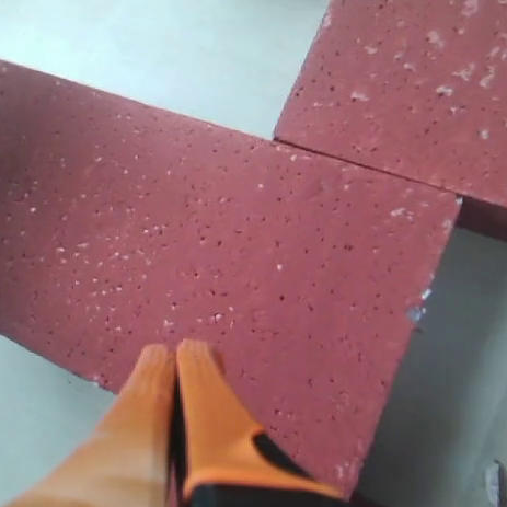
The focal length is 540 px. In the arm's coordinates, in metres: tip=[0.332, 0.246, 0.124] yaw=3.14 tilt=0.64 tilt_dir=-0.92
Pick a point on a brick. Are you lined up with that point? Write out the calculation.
Brick: at (96, 225)
Going straight down, the gripper lands at: (268, 359)
Offset right in the picture ~ -0.071 m
Offset up in the picture ~ 0.052 m
Picture right, in the arm's axes = (cos(yaw), sin(yaw)) = (cos(3.14), sin(3.14)) = (-1.000, 0.002)
Picture up, in the arm's axes = (-sin(yaw), cos(yaw)) = (-0.002, -1.000)
Move = offset right * picture right + offset up * picture up = -0.071 * (-1.000, 0.002) + 0.052 * (-0.002, -1.000) = (0.071, -0.052) m
Target = tip + move = (0.332, 0.246) + (0.071, -0.052) = (0.403, 0.194) m
Length of the move = sqrt(0.071**2 + (-0.052)**2) = 0.088 m
Lined up (within 0.02 m)? 0.088 >= 0.02, so no
